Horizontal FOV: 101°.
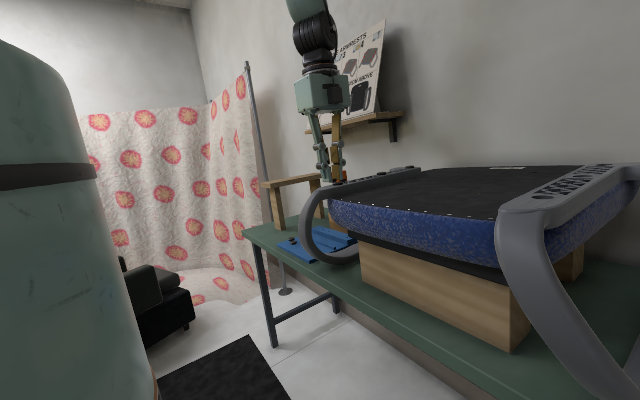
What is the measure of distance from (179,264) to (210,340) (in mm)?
1245

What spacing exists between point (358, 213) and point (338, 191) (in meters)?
0.113

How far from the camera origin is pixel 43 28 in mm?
2305

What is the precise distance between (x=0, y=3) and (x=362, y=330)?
369.6 centimetres

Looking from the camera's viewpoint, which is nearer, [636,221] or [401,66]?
[636,221]

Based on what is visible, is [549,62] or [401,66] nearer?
[549,62]

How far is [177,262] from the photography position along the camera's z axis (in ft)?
8.034

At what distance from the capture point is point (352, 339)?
1.307 metres

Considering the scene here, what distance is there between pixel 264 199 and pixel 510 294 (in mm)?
2009

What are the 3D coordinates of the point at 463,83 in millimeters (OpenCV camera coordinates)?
(399, -324, 741)

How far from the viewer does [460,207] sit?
368 millimetres

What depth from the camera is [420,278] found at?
1.543 ft

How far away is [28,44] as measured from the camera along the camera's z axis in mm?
2264

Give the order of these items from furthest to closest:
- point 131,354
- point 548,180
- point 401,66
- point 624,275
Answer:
point 401,66
point 624,275
point 548,180
point 131,354

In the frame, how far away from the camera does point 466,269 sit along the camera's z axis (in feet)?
1.222

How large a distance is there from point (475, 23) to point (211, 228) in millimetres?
2328

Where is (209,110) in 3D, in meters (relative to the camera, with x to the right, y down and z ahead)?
(-0.984, -0.797, 2.371)

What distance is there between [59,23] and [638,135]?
147.10 inches

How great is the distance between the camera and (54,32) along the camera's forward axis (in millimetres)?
2343

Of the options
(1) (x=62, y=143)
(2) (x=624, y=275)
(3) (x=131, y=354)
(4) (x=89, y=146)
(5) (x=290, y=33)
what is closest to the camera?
(1) (x=62, y=143)

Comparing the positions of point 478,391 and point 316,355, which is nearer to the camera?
point 478,391

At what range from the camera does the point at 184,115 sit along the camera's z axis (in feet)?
7.654

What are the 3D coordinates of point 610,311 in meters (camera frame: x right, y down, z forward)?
(0.460, 0.177, 0.422)
